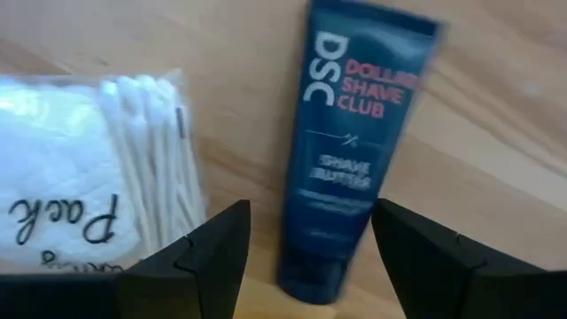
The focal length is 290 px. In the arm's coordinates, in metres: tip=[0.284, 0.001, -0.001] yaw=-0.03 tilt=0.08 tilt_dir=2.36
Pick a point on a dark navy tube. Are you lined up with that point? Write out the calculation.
Dark navy tube: at (354, 151)
Where the gripper would land: (317, 208)
Gap right in the picture ≈ 0.011 m
Gap up in the picture ≈ 0.026 m
Picture right, in the arm's axes = (cos(yaw), sin(yaw)) = (cos(-0.03), sin(-0.03)) = (1.000, -0.030)
Picture up, in the arm's axes = (-sin(yaw), cos(yaw)) = (0.030, 1.000)
Move = gap right * picture right + gap up * picture up = 0.011 * (1.000, -0.030) + 0.026 * (0.030, 1.000) = (0.012, 0.026) m
Goal = tip + move = (0.284, 0.001) + (0.012, 0.026) = (0.296, 0.027) m
Length of the move = sqrt(0.012^2 + 0.026^2) = 0.029 m
Lined up (within 0.02 m)? 0.029 >= 0.02, so no
